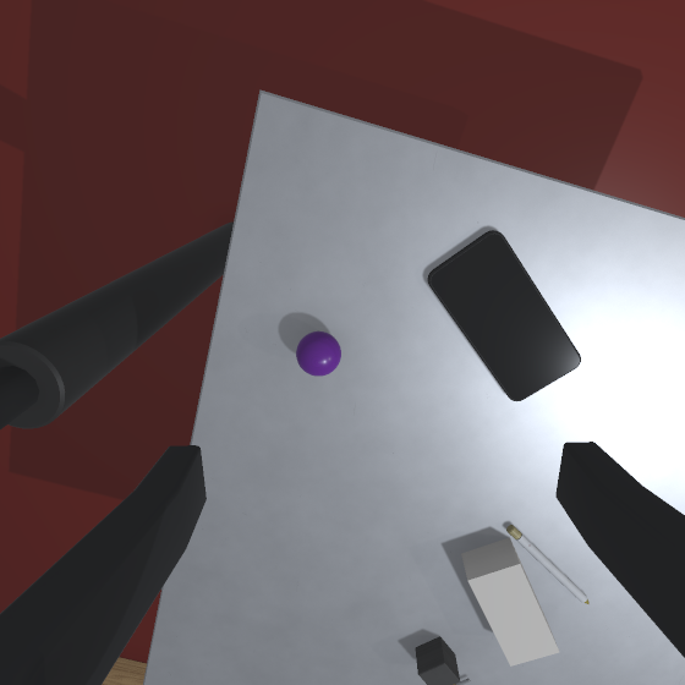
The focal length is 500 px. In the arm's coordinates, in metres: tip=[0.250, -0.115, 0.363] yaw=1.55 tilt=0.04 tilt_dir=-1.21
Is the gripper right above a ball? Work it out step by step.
Ball: pixel (318, 354)
Going straight down, the gripper lands at: (368, 254)
Error right in the image ≈ -0.041 m
Error up in the image ≈ -0.077 m
Image right, in the arm's axes = (cos(yaw), sin(yaw)) = (cos(1.55), sin(1.55)) = (0.021, 1.000)
Image up, in the arm's axes = (-sin(yaw), cos(yaw)) = (-1.000, 0.021)
Move = error right × image right + error up × image up = -0.041 × (0.021, 1.000) + (-0.077) × (-1.000, 0.021) = (0.076, -0.043) m
Target = tip + move = (0.250, -0.115) + (0.076, -0.043) = (0.326, -0.158) m
Distance to move = √(0.076² + (-0.043)²) = 0.087 m
Lined up (within 0.02 m)? 0.087 ≥ 0.02, so no
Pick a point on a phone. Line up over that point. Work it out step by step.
Phone: pixel (504, 316)
Going straight down, the gripper lands at: (368, 254)
Error right in the image ≈ 0.118 m
Error up in the image ≈ -0.052 m
Image right, in the arm's axes = (cos(yaw), sin(yaw)) = (cos(1.55), sin(1.55)) = (0.021, 1.000)
Image up, in the arm's axes = (-sin(yaw), cos(yaw)) = (-1.000, 0.021)
Move = error right × image right + error up × image up = 0.118 × (0.021, 1.000) + (-0.052) × (-1.000, 0.021) = (0.054, 0.117) m
Target = tip + move = (0.250, -0.115) + (0.054, 0.117) = (0.304, 0.002) m
Distance to move = √(0.054² + 0.117²) = 0.129 m
Lined up before moving (within 0.02 m)? 0.129 ≥ 0.02, so no
